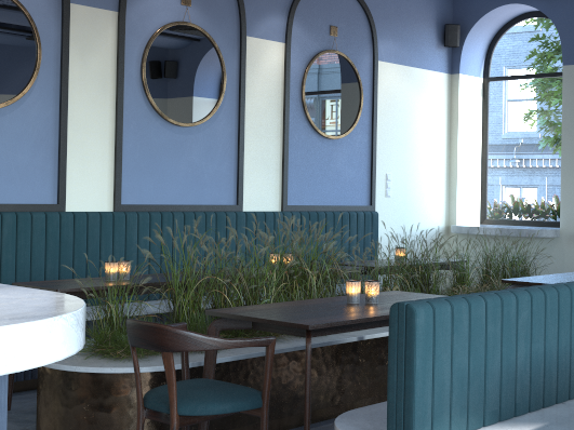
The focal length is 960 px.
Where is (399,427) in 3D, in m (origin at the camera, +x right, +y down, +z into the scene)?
(0.39, 0.74, 3.33)

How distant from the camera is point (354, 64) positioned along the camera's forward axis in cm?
935

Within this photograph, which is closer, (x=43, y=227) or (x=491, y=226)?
(x=43, y=227)

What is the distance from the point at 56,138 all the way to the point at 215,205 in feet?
5.10

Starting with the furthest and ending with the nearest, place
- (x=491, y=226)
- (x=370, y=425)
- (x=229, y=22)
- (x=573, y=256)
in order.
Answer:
(x=491, y=226) > (x=573, y=256) > (x=229, y=22) > (x=370, y=425)

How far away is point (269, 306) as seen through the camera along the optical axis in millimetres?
4833

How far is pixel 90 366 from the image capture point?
15.5ft

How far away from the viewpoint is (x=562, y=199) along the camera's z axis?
9556 millimetres

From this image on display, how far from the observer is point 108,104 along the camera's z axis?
293 inches

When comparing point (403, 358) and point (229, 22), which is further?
point (229, 22)

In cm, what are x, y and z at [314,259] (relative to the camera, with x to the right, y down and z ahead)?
(18, 29, 614)

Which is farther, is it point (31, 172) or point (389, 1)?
point (389, 1)

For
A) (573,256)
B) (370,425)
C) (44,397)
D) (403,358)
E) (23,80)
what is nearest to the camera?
(403,358)

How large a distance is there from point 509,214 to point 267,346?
7015mm

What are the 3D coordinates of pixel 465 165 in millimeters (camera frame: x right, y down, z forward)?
(1997, -550, 10605)

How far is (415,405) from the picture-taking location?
3285 mm

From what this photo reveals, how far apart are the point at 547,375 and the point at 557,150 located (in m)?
6.65

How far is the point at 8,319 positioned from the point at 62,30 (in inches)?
227

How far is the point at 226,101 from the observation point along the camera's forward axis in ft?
27.1

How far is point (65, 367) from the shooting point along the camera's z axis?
476 cm

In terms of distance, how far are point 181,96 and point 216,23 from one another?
75cm

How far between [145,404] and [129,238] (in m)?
3.52

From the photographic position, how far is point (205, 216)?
806 centimetres
